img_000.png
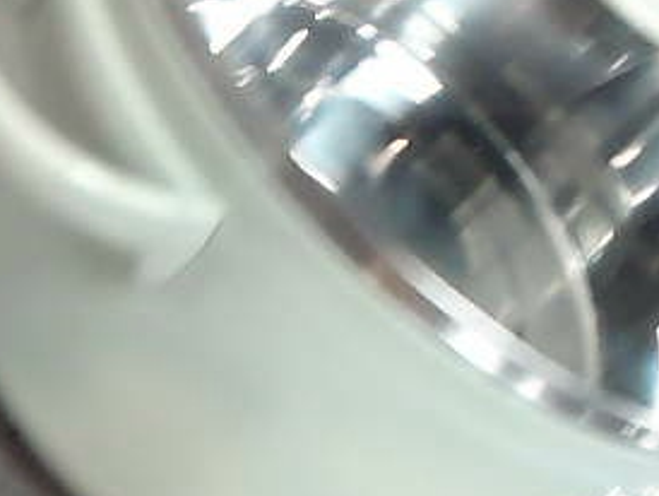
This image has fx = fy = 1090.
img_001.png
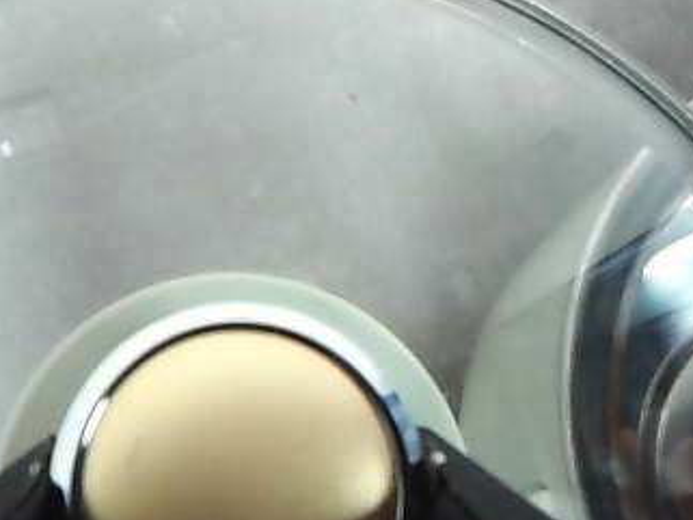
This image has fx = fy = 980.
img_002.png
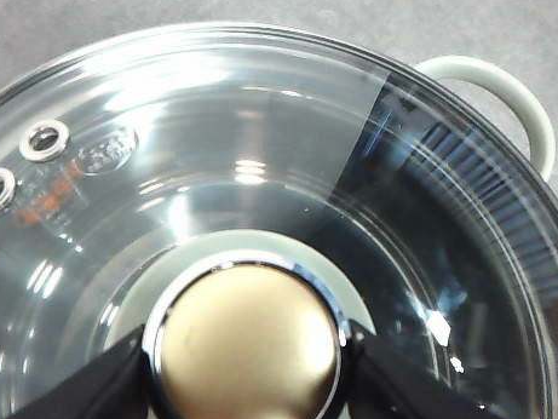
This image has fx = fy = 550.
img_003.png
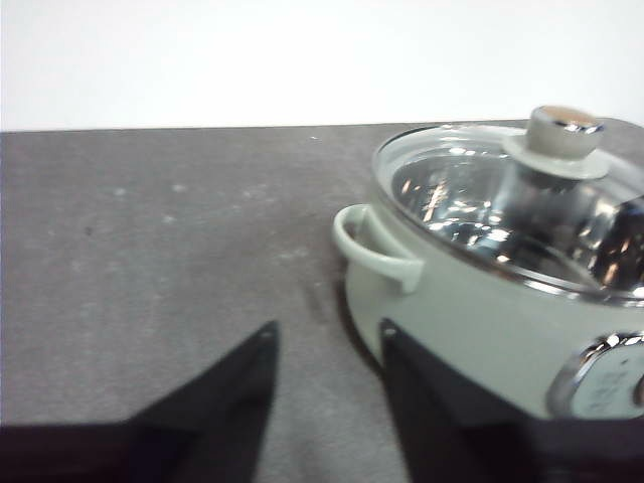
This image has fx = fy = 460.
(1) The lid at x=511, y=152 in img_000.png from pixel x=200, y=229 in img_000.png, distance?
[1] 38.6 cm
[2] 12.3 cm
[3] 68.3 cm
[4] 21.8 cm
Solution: [4]
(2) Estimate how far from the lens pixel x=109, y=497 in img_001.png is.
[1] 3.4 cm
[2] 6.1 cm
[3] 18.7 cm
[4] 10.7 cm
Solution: [4]
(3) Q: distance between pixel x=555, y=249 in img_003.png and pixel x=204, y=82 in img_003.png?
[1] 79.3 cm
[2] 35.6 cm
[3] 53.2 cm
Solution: [3]
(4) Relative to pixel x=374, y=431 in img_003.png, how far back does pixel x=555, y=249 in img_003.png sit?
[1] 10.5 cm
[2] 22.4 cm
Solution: [1]
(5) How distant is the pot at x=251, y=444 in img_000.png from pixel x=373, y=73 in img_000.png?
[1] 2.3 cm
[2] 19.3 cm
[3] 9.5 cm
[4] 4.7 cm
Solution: [2]
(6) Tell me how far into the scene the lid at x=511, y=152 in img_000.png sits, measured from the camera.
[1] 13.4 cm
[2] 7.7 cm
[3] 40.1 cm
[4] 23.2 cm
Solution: [3]
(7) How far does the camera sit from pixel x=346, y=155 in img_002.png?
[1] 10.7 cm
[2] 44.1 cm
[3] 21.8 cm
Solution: [3]
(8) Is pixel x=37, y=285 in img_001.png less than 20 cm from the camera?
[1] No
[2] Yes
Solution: [1]
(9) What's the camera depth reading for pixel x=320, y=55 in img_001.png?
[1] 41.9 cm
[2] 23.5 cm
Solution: [1]
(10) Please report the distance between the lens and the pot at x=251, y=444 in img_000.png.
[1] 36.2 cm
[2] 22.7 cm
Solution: [2]
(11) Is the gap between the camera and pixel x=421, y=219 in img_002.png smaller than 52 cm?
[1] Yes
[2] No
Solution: [1]
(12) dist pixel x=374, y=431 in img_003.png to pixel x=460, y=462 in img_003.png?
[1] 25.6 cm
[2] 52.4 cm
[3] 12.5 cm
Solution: [1]
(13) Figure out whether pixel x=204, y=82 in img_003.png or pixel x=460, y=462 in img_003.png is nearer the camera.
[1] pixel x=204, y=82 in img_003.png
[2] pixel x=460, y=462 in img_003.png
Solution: [2]
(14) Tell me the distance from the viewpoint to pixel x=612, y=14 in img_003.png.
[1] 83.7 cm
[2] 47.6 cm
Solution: [1]
